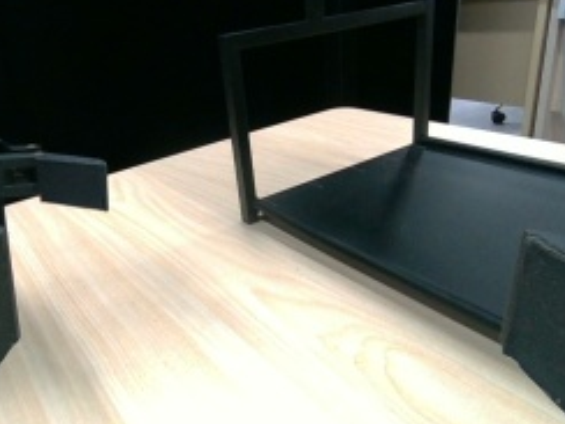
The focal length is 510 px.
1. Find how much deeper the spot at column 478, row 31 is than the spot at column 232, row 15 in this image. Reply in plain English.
The depth of the spot at column 478, row 31 exceeds that of the spot at column 232, row 15 by 24 cm.
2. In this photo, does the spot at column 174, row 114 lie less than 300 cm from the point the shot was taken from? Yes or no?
Yes
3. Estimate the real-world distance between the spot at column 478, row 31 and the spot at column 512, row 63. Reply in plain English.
The spot at column 478, row 31 and the spot at column 512, row 63 sit about 16 cm from each other.
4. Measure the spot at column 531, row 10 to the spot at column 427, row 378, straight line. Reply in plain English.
The distance separating the spot at column 531, row 10 and the spot at column 427, row 378 is roughly 166 cm.
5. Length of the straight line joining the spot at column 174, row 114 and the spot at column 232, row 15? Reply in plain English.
Measured in 3D, the distance from the spot at column 174, row 114 to the spot at column 232, row 15 is 35 cm.
